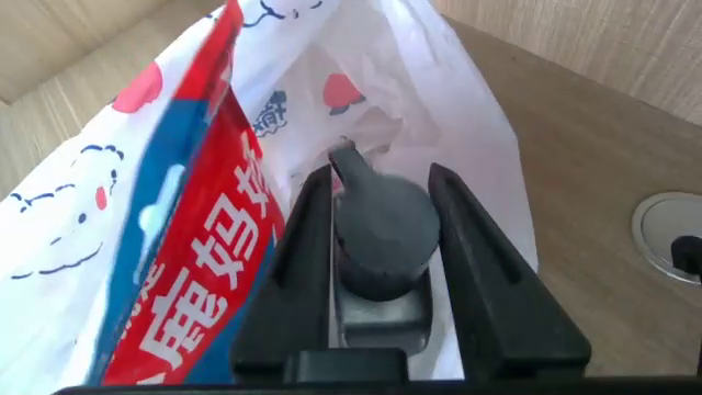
> How far into the scene is the point at (x=525, y=124), counting from the camera? I need it in cm. Reply in plain English.
Depth: 27.9 cm.
> Given the point at (x=550, y=150) and the point at (x=249, y=279), return the one closer to the camera. Reply in plain English.
Closer: the point at (x=249, y=279)
> Which object lies further away from the lens, the point at (x=466, y=94) or the point at (x=200, y=112)? Reply in plain English.
That would be the point at (x=466, y=94).
> Find the depth of the point at (x=153, y=290). I need it in cm. Reply in plain English.
It's roughly 12.0 cm from the lens.
> Estimate how far the point at (x=153, y=290) lies from the point at (x=466, y=94) in the physical scene. I need it in cm. Reply in plain English.
My estimate is 15.7 cm.
> Camera-to-point at (x=493, y=57) range? I need it in cm. Reply in plain English.
About 32.2 cm.
> Measure how far the point at (x=550, y=150) and the point at (x=525, y=124) are from each other. I need it in cm. Reply in plain English.
It's about 2.9 cm.
